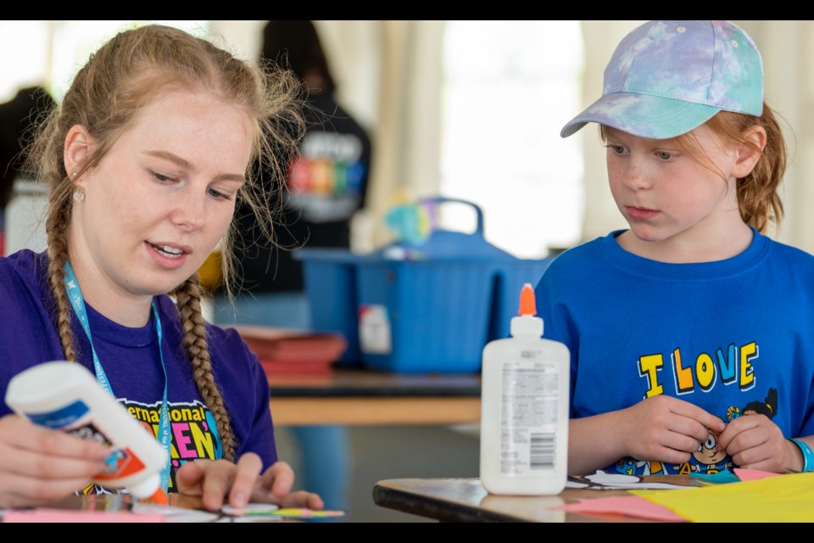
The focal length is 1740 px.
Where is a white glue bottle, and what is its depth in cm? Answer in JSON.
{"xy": [524, 409], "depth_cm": 147.9}
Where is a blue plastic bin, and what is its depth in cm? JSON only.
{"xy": [418, 299], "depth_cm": 281.8}
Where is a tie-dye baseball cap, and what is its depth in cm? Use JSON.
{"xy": [677, 78], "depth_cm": 173.7}
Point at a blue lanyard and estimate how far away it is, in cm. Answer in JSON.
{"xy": [100, 371], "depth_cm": 165.1}
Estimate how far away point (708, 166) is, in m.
1.755
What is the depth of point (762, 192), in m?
1.855
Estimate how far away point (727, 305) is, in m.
1.783
